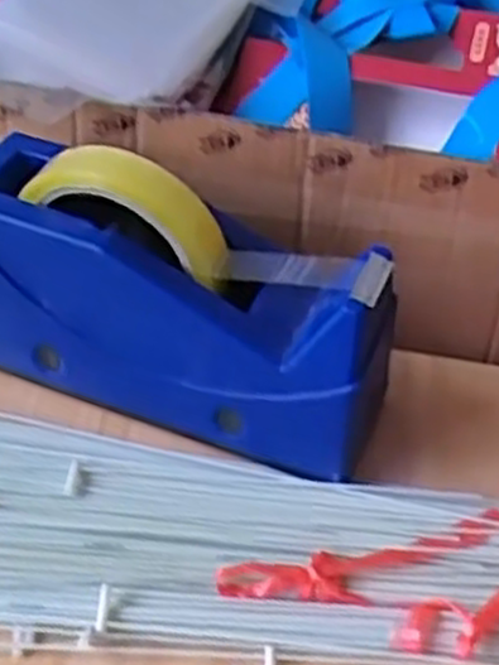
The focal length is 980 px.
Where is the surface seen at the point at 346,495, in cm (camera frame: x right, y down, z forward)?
(4.2, 7.0, 42.6)

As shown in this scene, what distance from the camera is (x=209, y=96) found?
515 millimetres

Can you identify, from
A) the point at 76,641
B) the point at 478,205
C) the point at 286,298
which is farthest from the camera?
the point at 478,205

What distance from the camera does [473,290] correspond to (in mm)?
487

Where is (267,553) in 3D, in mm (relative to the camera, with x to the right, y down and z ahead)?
(7, 91, 409)

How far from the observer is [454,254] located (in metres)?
0.478

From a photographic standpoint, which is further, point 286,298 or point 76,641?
point 286,298

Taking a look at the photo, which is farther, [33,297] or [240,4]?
[240,4]

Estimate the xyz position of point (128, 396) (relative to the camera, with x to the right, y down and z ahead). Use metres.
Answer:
(-0.055, 0.029, 0.450)

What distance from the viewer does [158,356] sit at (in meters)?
0.425

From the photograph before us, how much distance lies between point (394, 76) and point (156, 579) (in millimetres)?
296

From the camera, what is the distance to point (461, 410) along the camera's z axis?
483 mm

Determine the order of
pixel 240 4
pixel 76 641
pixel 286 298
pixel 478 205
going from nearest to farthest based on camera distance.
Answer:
pixel 76 641, pixel 286 298, pixel 478 205, pixel 240 4

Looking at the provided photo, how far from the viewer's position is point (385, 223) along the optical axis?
18.69 inches

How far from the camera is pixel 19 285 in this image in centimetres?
43.4

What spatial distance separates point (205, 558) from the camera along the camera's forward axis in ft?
1.323

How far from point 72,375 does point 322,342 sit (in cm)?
12.8

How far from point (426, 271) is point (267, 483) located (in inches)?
5.39

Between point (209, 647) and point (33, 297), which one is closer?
point (209, 647)

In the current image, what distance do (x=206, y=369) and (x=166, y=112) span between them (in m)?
0.135

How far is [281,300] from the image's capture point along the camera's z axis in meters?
0.417

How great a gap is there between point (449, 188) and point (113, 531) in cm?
21.8

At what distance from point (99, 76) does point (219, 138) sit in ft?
0.231
